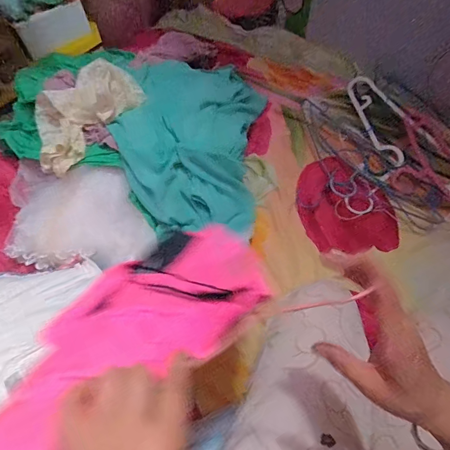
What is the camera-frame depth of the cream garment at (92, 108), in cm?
68.6
